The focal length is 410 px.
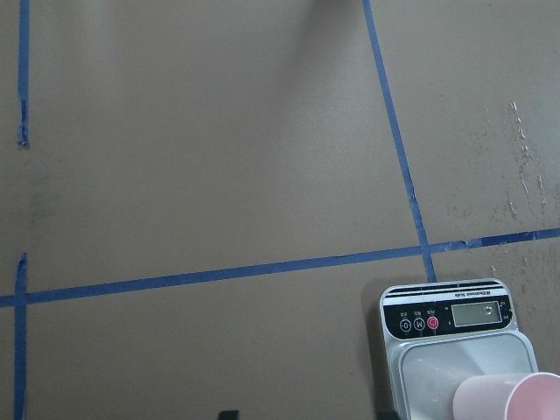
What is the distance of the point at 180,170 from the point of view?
42.1 cm

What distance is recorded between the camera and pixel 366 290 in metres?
0.422

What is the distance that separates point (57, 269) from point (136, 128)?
15.9 cm

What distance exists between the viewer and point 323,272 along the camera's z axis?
1.375 feet

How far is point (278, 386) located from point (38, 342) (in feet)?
0.718

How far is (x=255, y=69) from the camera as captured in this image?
0.468 metres

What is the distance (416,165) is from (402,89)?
9.9 centimetres

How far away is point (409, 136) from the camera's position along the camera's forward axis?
1.578 feet

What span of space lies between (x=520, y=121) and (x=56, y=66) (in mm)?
549

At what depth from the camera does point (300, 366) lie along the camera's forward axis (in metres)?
0.391

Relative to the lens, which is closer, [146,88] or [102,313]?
[102,313]

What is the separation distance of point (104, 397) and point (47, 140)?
25.1 cm

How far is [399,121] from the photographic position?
0.484m

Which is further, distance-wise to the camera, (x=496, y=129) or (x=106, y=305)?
(x=496, y=129)

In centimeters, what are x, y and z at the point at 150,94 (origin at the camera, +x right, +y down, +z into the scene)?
(-14.0, -12.6, 43.7)

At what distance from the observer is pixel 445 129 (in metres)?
0.493

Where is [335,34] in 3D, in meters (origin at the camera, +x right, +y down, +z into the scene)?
(0.068, -0.219, 0.500)

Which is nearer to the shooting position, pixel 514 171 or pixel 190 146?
pixel 190 146

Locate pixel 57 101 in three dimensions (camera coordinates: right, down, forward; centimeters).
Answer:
(-22.9, -11.4, 41.7)

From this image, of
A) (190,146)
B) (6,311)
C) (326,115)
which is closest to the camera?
(6,311)

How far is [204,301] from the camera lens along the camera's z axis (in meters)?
0.391

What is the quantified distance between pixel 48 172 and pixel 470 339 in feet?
1.442

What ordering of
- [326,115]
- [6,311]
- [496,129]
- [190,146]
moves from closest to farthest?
[6,311] → [190,146] → [326,115] → [496,129]
